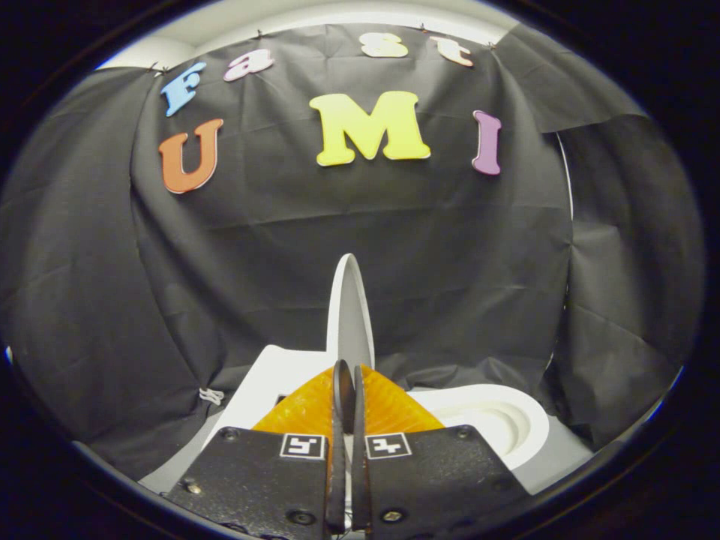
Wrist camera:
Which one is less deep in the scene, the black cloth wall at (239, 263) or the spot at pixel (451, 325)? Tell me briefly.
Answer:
The black cloth wall at (239, 263) is the nearer one.
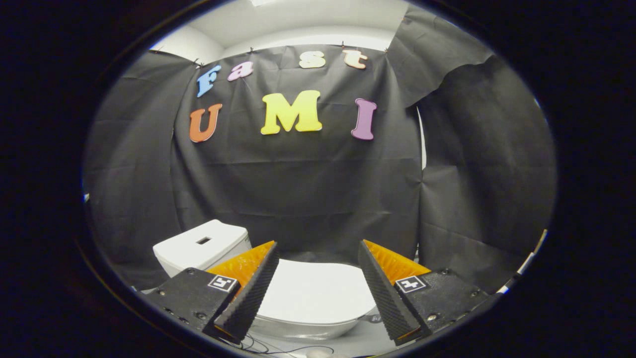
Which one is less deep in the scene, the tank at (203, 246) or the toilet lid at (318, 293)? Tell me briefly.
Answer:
The tank is the nearer one.
